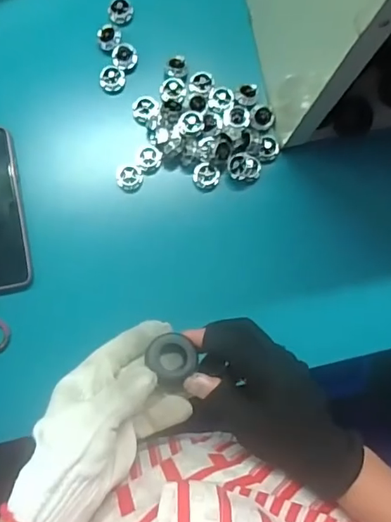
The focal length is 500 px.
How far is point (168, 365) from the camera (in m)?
0.37
